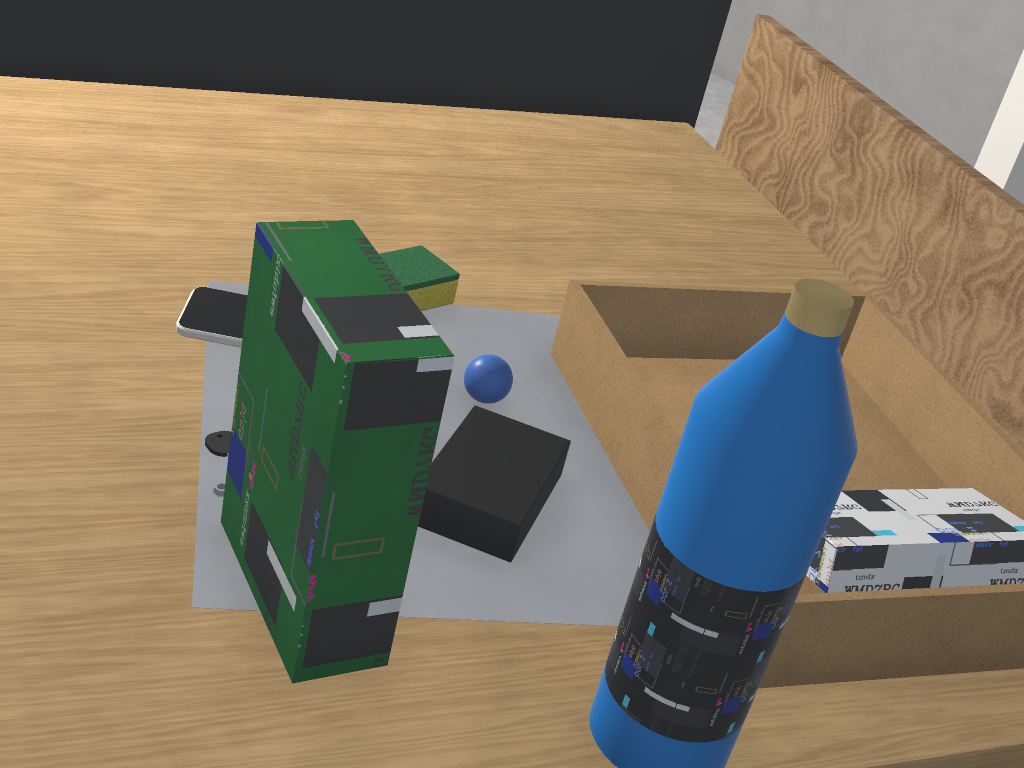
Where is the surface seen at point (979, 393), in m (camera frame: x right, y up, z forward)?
(0.472, -0.010, 1.366)

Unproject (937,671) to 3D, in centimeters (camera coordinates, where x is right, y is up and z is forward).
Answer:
(29.1, -19.7, 92.6)

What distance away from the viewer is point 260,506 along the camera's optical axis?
0.826 m

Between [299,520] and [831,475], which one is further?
[299,520]

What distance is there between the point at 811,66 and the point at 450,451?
0.876 metres

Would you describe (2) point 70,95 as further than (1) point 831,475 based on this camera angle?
Yes

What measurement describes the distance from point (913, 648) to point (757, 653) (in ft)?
0.690

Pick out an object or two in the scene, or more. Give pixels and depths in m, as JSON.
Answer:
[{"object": "ball", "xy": [488, 378], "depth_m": 1.072}]

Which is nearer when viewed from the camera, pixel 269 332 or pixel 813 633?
pixel 269 332

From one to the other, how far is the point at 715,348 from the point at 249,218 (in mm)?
455

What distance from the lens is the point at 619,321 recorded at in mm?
1178

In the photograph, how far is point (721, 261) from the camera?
1423mm

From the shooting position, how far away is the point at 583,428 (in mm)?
1097

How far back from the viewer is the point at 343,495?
0.731 metres

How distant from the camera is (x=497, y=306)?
1.240m

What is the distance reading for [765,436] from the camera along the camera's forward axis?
0.670 meters

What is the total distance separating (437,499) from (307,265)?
0.768 ft

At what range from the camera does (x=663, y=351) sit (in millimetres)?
1212
